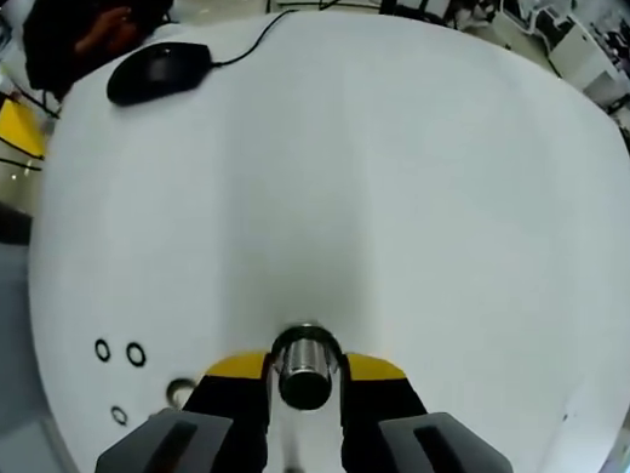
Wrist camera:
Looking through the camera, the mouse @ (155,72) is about 14.9 centimetres away.
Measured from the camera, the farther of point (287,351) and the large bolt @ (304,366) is point (287,351).
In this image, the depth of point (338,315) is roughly 14.5 centimetres.
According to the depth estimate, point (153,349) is 13.4 centimetres from the camera.
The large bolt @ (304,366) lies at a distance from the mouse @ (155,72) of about 23.0 centimetres.
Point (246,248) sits 15.0 centimetres from the camera.
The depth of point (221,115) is 16.6 centimetres.
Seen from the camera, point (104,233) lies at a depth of 14.7 centimetres.
